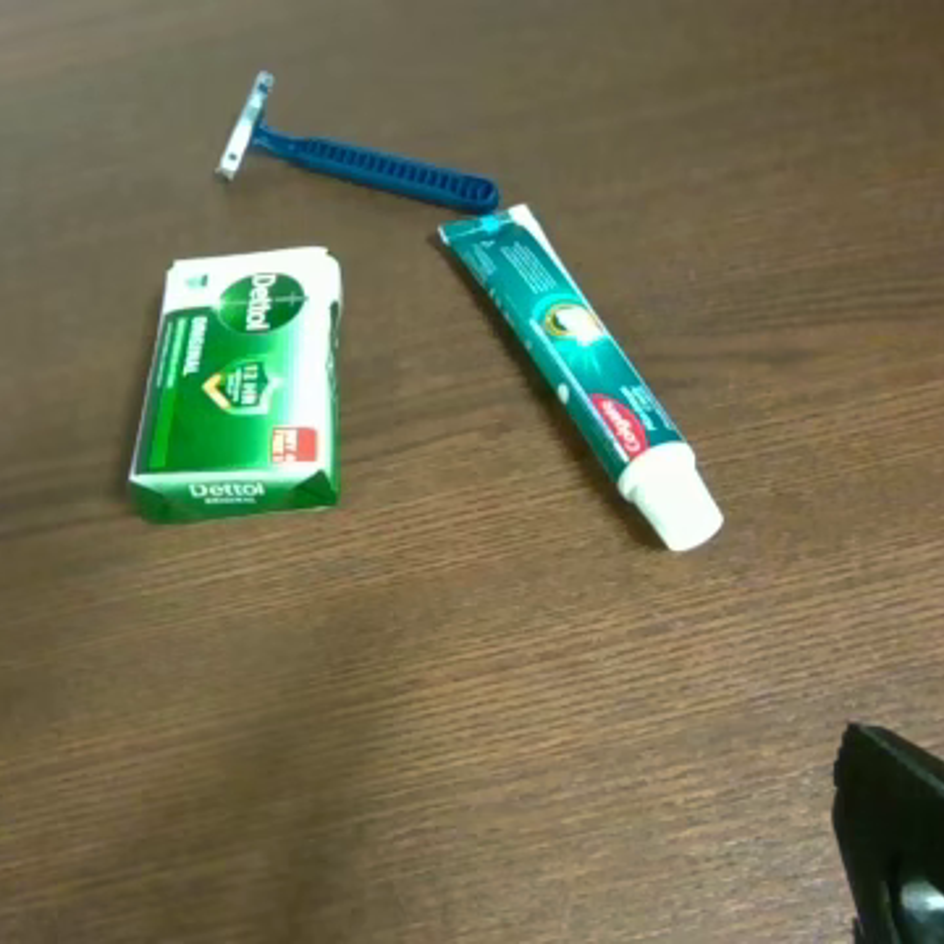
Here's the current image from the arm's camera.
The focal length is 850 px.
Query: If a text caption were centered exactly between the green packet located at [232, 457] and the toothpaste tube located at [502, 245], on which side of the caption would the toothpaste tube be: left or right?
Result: Right
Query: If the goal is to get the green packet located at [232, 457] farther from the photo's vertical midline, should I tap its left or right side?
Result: Right
